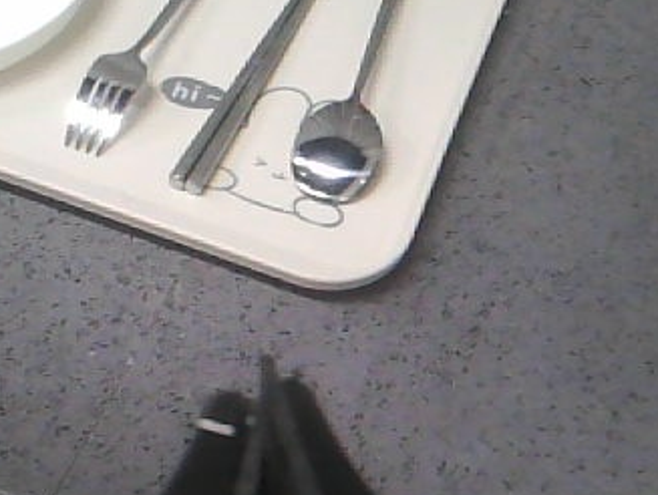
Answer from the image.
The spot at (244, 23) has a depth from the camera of 46.7 cm.
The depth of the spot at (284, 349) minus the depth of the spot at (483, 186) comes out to -5.9 cm.
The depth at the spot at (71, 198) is 38.1 cm.
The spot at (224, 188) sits 40.0 cm from the camera.
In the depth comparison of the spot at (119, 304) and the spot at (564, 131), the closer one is the spot at (119, 304).
